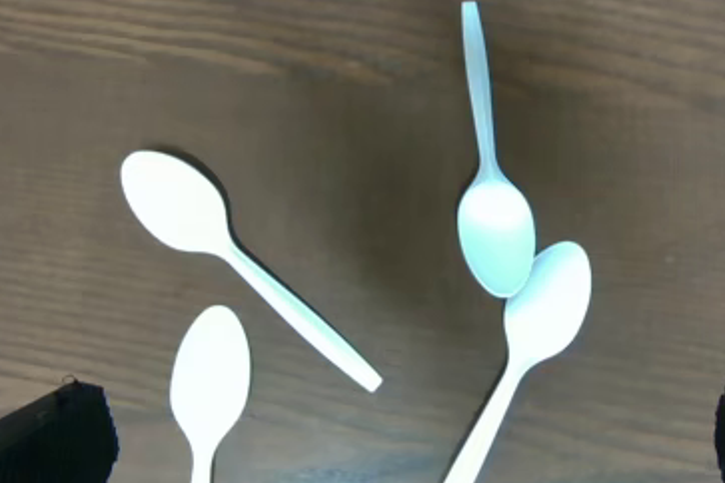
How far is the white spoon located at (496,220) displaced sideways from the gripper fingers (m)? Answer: 0.044 m to the right.
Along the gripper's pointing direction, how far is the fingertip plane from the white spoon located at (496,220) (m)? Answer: 0.208 m.
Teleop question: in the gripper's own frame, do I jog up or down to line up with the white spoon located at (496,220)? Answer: Down.
